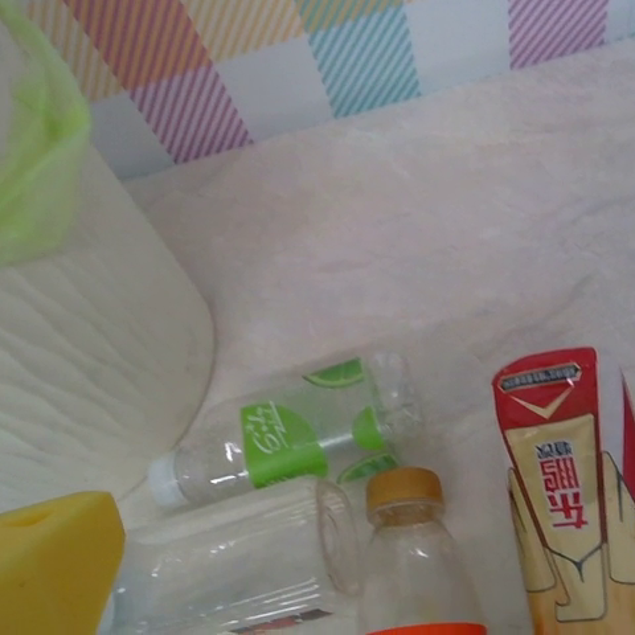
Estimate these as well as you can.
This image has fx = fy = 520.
Relative to the gripper, how far over to the left or right is the bin at pixel (x=70, y=357) in m?

left 0.146

Relative to the gripper, how far over to the left or right is the green-labelled bottle at pixel (x=282, y=437) in m?

left 0.047

Relative to the gripper, how far over to the left or right is the orange-capped bottle at pixel (x=402, y=541) in m?

right 0.014

How far should the end effector advance along its axis to be level with the bin at pixel (x=70, y=357) in m?

0.146

remaining TCP advance to the green-labelled bottle at pixel (x=282, y=437) in m?

0.146

how about the orange-capped bottle at pixel (x=402, y=541), up or down from the gripper axis in the gripper cam?

down

